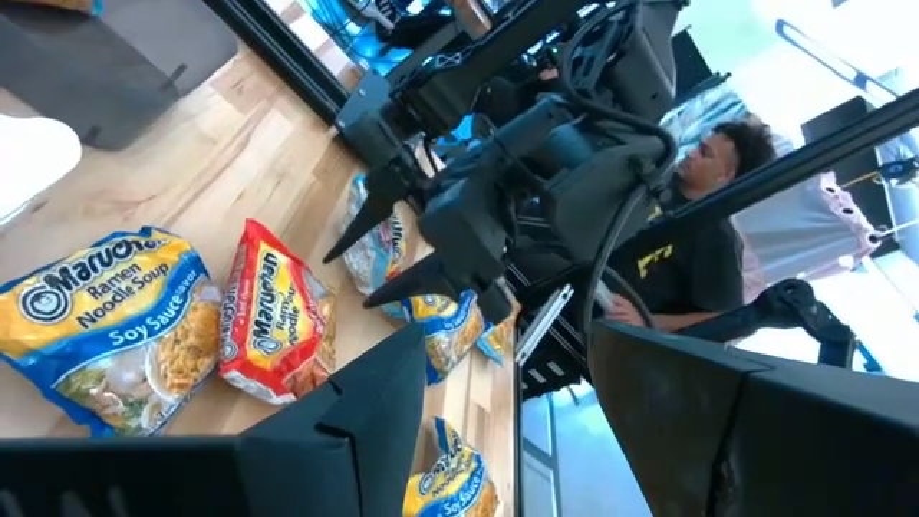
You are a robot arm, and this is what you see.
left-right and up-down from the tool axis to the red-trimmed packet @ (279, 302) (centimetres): 15.2 to the left, then 9.4 down
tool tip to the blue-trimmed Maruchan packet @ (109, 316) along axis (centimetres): 14.6
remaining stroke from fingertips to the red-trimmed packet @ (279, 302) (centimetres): 22.7
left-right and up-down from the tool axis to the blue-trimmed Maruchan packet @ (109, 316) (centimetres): 21.9 to the left, then 6.6 down
